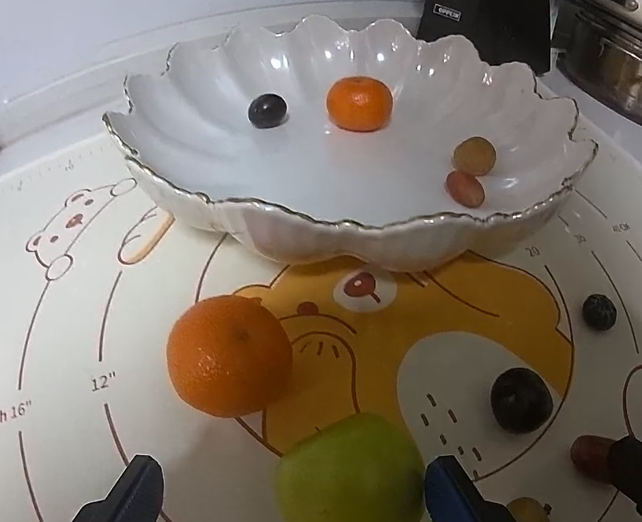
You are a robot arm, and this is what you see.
Q1. Which one's nearer, the point at (343, 123) or the point at (513, 350)? Reply in plain English.
A1. The point at (513, 350), by the look of it.

Q2. What's the depth of the point at (415, 175) in this frame? Reply in plain English.
A2. Around 26.1 centimeters.

Q3. Camera-to-point at (512, 465) range? Reply in plain English.
A3. Approximately 14.4 centimeters.

Q4. What's the distance to the point at (386, 471) from the camera position? Reply in plain English.
A4. It's roughly 10.5 centimeters from the lens.

